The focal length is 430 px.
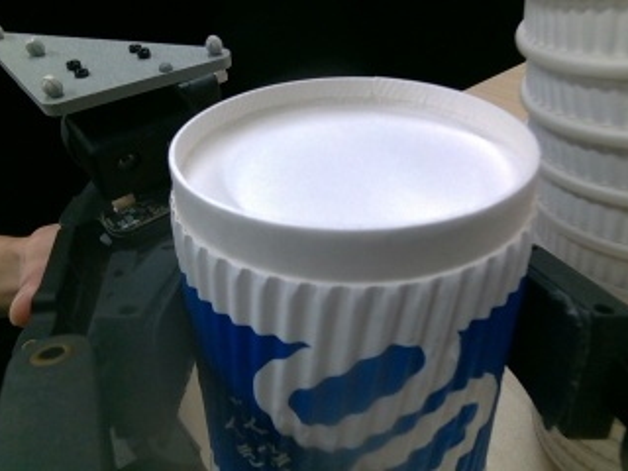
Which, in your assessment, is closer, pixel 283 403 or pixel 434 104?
pixel 283 403

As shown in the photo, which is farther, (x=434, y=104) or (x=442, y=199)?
(x=434, y=104)

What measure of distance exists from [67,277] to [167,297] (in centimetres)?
7.3

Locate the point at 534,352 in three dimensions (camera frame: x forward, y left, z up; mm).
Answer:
(81, -42, -22)

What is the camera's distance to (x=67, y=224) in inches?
6.09

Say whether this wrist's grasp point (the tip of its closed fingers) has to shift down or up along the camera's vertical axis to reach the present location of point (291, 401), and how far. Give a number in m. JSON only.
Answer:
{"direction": "down", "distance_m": 0.018}

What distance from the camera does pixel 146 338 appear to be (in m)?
0.07

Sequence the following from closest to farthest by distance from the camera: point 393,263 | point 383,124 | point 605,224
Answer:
point 393,263, point 383,124, point 605,224

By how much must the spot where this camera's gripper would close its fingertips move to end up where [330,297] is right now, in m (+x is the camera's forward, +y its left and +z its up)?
(-0.058, 0.005, -0.002)

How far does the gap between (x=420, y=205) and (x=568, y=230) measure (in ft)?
0.24

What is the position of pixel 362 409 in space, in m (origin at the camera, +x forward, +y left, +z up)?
(0.063, -0.007, -0.026)

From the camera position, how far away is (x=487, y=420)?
0.08m

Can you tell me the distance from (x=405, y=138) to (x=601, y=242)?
0.211ft

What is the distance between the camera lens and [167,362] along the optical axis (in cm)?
7.2

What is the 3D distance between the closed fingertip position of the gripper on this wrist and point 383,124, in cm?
4.1

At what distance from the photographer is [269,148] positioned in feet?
0.25

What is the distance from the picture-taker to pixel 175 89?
154 millimetres

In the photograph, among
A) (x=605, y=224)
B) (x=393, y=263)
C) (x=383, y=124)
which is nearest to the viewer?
(x=393, y=263)

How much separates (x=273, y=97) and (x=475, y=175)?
1.70 inches

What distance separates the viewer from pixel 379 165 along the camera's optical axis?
0.237 ft

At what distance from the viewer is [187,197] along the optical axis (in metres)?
0.06

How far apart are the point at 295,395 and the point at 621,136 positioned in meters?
0.09

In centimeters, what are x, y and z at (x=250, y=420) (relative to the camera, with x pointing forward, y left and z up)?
(6.9, 1.0, -3.0)

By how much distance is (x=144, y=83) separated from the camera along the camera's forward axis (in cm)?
14.2

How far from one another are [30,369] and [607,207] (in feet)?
0.40

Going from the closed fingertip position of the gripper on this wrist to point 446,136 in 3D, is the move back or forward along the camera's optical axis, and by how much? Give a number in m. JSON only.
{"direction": "back", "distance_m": 0.033}

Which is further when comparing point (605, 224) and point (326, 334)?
point (605, 224)
